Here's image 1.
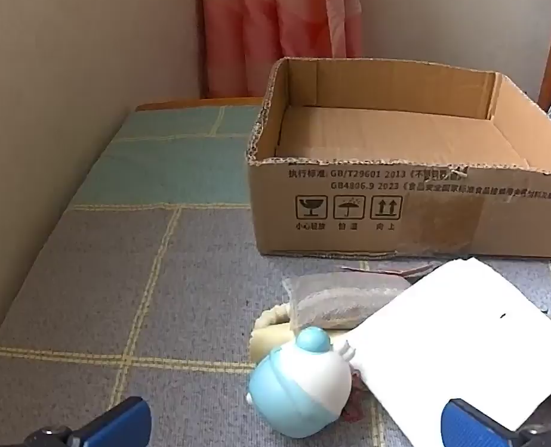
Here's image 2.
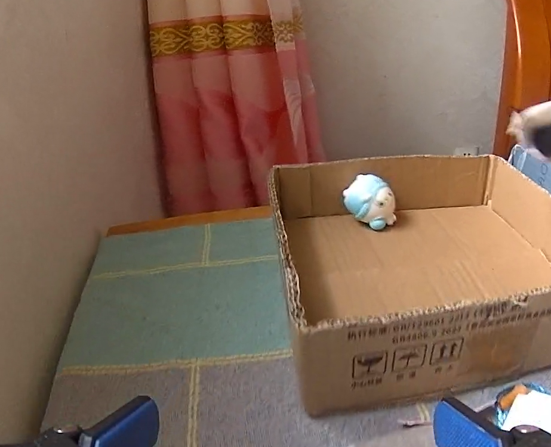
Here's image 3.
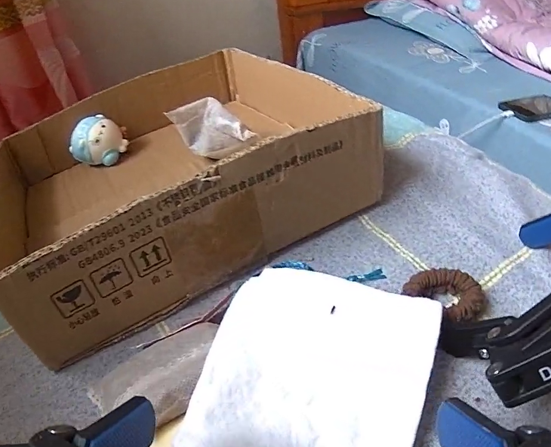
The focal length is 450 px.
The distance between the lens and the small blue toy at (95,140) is 14.7in.
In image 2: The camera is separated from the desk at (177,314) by 13.8in.
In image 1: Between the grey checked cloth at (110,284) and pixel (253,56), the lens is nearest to the grey checked cloth at (110,284).
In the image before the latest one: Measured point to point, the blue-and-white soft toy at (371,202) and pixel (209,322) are 7.3in apart.
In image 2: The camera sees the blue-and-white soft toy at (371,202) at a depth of 16.2in.
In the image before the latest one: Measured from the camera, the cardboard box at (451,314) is 8.8in away.
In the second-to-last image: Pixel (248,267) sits 16.0in from the camera.
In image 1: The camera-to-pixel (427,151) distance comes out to 15.9in.
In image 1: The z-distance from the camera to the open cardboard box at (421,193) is 10.7in.
